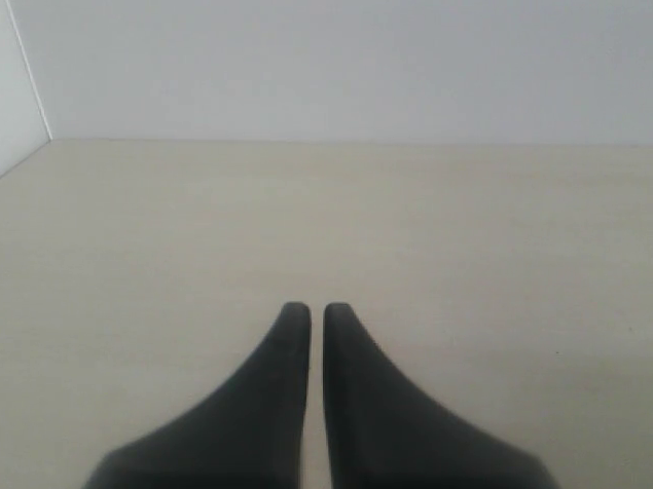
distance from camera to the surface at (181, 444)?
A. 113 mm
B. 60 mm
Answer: B.
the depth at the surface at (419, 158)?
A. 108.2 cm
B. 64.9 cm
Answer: B.
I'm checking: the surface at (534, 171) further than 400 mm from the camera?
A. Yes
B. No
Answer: A.
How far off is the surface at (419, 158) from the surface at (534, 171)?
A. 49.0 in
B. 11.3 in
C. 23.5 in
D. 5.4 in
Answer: D.
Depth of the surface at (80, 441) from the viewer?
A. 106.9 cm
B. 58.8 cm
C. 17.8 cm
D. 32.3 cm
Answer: D.
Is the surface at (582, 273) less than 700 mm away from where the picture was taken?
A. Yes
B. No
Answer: A.
